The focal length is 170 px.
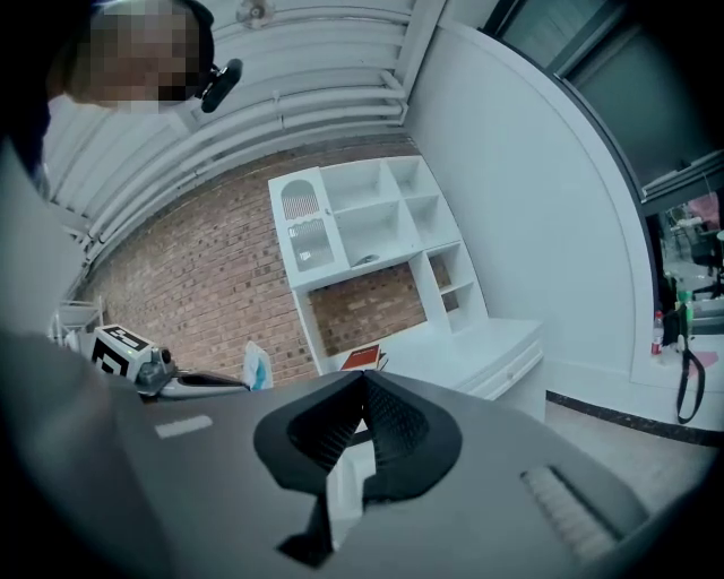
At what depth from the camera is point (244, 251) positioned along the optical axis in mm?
1046

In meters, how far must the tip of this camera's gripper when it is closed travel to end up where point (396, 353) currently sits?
0.865

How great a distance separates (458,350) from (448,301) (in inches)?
20.89

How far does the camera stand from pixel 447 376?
1.715 feet

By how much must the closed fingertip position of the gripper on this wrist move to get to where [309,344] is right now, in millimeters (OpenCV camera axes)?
(-247, 216, 639)

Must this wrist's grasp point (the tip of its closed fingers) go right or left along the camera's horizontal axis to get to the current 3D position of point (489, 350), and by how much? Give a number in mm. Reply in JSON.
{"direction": "right", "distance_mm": 502}

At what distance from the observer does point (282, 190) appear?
79.9cm

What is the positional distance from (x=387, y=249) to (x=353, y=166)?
1.846 ft

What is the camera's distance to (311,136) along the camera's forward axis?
3.833 feet

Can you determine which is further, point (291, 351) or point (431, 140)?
point (431, 140)

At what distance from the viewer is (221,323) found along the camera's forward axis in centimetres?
97.1

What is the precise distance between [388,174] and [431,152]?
2.292 ft

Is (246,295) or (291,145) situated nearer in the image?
(246,295)

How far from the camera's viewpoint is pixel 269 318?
1.021 meters

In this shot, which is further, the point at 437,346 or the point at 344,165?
the point at 344,165

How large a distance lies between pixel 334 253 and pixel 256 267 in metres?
0.643

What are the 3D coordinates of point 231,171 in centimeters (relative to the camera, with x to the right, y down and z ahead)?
(-116.5, -100.8, 109.9)

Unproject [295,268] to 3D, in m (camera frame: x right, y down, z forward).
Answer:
(-0.321, -0.083, 0.765)

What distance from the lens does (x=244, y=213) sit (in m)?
1.073

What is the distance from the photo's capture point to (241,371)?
95.1 cm

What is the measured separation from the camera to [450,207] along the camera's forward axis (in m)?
1.257

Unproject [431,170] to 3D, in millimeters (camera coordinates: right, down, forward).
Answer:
(599, -1035, 1292)

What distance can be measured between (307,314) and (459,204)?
1.339 m

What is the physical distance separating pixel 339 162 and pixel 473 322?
1.532 m

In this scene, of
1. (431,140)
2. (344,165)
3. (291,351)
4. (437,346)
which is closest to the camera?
(437,346)

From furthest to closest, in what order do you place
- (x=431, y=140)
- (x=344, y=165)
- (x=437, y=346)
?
(x=431, y=140), (x=344, y=165), (x=437, y=346)

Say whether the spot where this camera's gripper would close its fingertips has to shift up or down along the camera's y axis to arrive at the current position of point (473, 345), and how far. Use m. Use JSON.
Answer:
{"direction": "down", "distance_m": 0.210}
